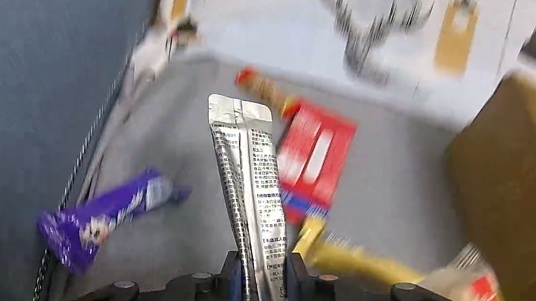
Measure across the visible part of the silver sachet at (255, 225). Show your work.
True span ≈ 2.5 cm
Edges: (231, 229), (285, 222)
Apparent span = √((285 - 231)² + (229 - 222)²) = 54 px
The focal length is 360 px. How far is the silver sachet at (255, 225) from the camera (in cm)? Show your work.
Distance from the camera = focal length · true span / apparent span = 360 · 2.5 / 54 = 16.7 cm
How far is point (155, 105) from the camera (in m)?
0.31
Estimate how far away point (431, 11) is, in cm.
44.2
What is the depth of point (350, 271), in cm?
23.7
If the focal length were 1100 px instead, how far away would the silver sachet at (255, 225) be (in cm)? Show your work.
Distance from the camera = focal length · true span / apparent span = 1100 · 2.5 / 54 = 50.9 cm
